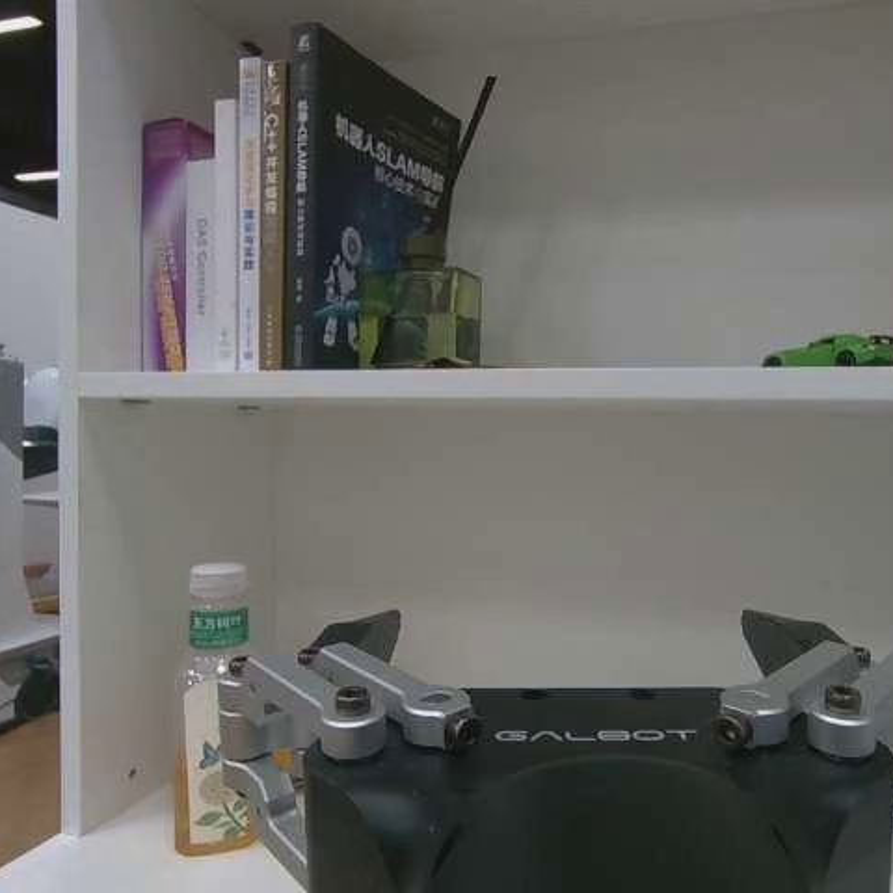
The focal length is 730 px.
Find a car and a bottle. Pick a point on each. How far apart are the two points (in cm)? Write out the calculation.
Car: pixel (836, 348), depth ≈ 43.1 cm
Bottle: pixel (211, 813), depth ≈ 50.9 cm
Gap in the image plane ≈ 51.3 cm
Depth gap = 50.9 - 43.1 = 7.8 cm
Distance = √(gap in the image plane² + depth gap²) = √(51.3² + 7.8²) = 51.9 cm
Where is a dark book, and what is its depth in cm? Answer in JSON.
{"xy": [373, 144], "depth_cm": 58.8}
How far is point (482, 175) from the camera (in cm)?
68.8
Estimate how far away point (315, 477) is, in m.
0.74
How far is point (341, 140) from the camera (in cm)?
55.4
